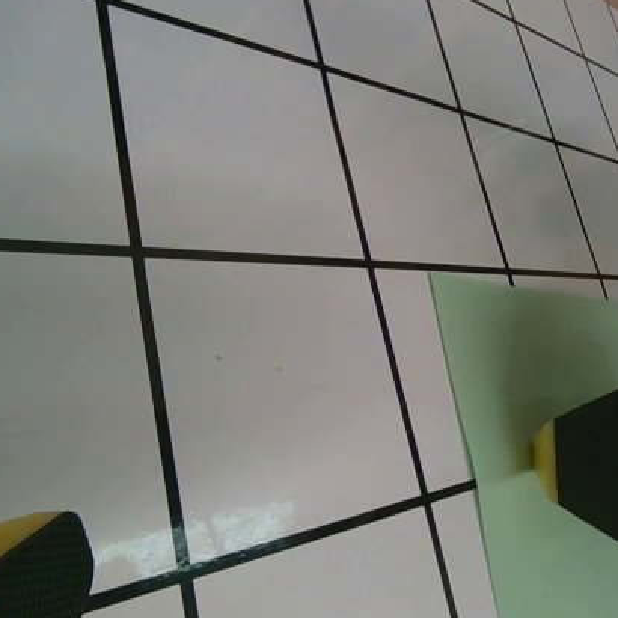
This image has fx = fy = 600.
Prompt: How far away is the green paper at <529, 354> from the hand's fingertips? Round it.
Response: The fingertips are 9in from the green paper at <529, 354>.

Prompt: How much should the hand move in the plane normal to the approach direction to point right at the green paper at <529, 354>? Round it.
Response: Aligning the claw with the green paper at <529, 354> in the gripper's own frame takes 3in right and 3in down.

